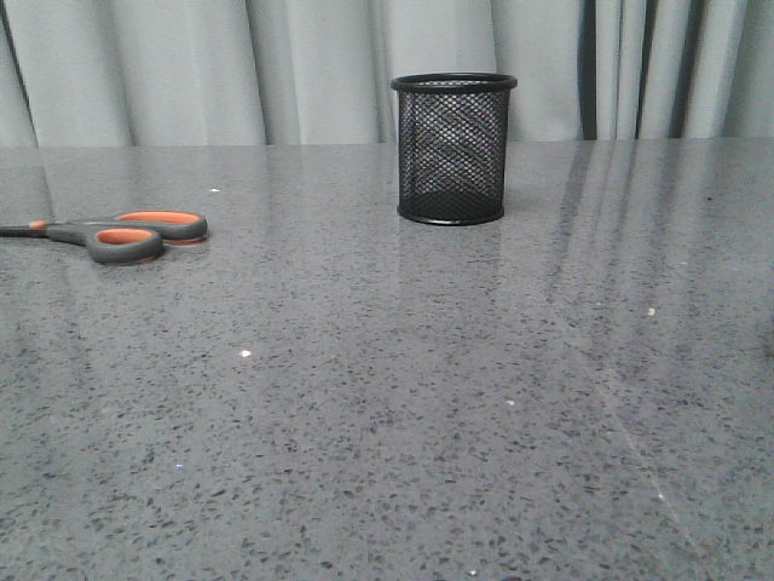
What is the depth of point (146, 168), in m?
0.755
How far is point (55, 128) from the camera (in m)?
0.689
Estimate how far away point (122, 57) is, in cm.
70.2
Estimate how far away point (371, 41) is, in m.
0.714
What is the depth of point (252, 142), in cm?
70.3
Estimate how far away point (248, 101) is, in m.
0.686
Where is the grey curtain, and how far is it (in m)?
(150, 72), 0.715 m
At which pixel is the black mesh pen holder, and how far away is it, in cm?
(454, 150), 40.4 cm
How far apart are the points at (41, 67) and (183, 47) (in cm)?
15.5
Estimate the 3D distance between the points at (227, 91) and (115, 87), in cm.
13.1
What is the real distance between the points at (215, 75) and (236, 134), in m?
0.068
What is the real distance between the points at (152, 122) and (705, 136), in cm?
67.1
